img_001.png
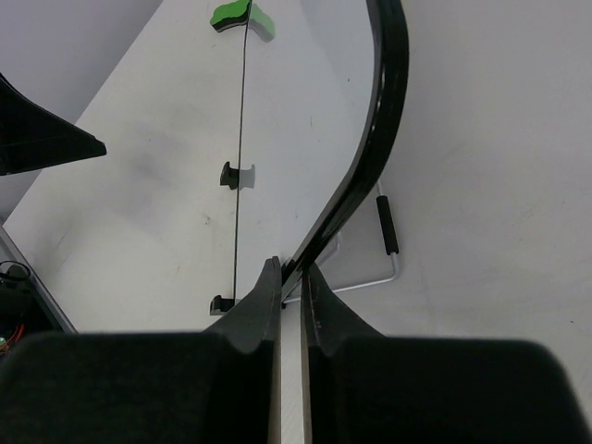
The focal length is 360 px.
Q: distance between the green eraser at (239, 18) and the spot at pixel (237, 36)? 1.0 inches
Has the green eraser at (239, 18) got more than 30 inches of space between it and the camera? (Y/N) N
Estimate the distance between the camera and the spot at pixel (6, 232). 25.7 inches
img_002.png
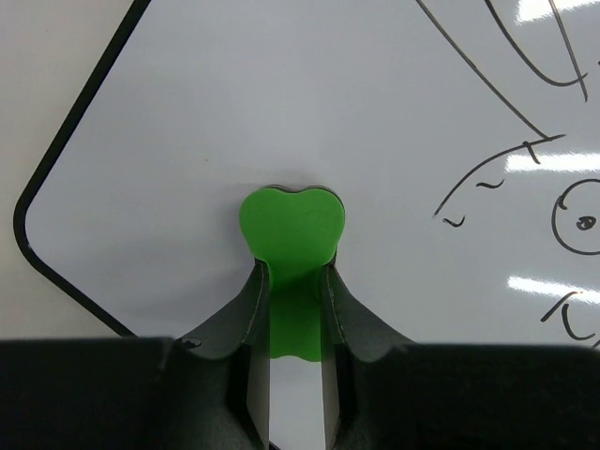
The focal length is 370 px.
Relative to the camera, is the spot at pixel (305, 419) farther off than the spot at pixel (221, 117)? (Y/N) Y
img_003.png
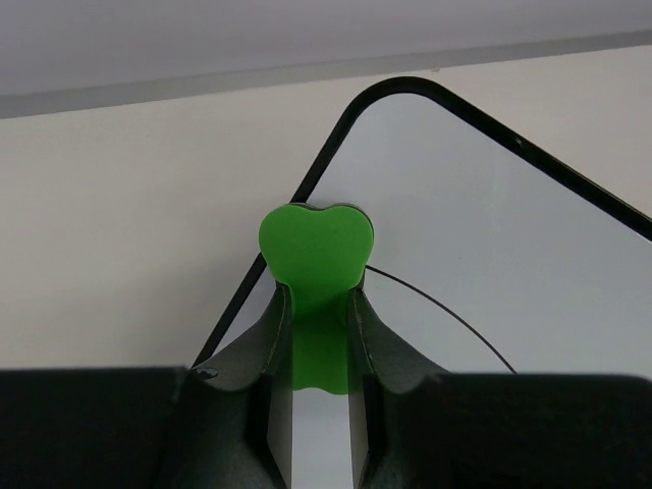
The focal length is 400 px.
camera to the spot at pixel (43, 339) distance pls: 10.4 inches
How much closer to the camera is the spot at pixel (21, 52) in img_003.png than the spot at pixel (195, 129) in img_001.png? 8.5 inches
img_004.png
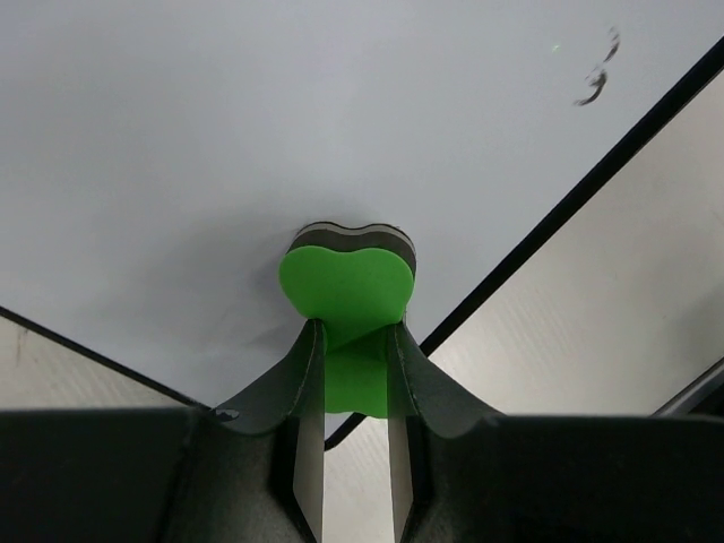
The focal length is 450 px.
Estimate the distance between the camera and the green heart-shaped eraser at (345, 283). 5.1 inches
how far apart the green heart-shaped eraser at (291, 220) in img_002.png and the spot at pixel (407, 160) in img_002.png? 2.2 inches
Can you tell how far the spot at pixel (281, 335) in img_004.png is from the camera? 7.2 inches
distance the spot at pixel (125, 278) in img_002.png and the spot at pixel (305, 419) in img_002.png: 4.4 inches
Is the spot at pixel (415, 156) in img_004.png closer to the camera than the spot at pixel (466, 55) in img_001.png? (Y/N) Y
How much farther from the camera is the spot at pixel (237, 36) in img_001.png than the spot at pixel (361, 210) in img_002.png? 15.6 inches
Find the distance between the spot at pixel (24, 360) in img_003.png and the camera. 10.2 inches
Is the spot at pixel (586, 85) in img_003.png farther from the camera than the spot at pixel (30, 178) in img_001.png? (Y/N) N
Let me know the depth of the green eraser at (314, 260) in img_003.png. 5.5 inches
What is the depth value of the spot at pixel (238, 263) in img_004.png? 6.6 inches
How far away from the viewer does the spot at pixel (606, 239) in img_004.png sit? 11.1 inches
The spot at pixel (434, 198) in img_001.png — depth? 11.9 inches
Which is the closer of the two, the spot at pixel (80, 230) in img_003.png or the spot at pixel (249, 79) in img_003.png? the spot at pixel (80, 230) in img_003.png
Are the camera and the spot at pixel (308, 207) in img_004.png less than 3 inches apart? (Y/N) N
